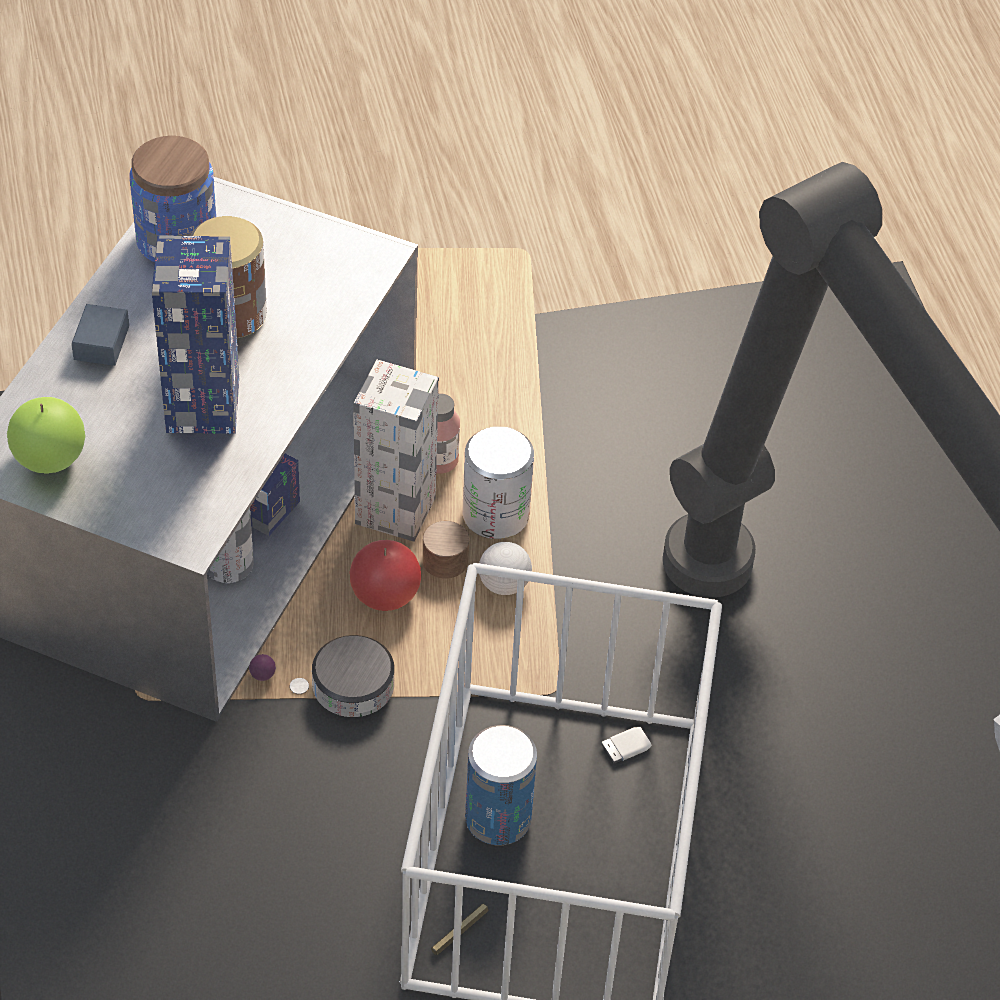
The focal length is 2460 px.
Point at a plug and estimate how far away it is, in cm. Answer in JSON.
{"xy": [626, 744], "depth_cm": 250.2}
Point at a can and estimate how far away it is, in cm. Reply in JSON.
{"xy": [497, 482], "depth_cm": 259.7}
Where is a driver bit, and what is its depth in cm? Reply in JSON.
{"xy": [465, 926], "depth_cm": 236.3}
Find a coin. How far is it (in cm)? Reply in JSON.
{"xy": [299, 686], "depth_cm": 254.1}
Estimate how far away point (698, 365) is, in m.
2.853
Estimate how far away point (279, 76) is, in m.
4.449
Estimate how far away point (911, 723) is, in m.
2.544
